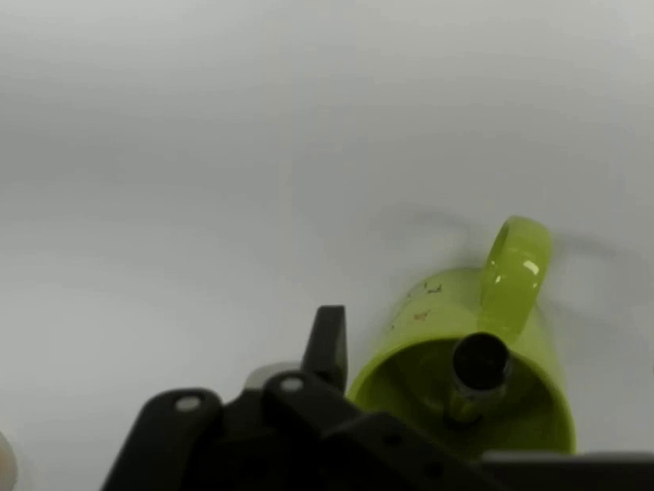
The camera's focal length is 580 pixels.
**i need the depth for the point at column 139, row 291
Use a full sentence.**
From the lens, the point at column 139, row 291 is about 13.6 inches away.

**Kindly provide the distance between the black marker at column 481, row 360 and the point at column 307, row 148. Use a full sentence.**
Measured in 3D, the distance from the black marker at column 481, row 360 to the point at column 307, row 148 is 5.9 inches.

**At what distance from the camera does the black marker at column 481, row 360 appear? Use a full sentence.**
The camera sees the black marker at column 481, row 360 at a depth of 7.7 inches.

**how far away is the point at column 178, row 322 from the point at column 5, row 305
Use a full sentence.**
The distance of the point at column 5, row 305 from the point at column 178, row 322 is about 4.4 inches.

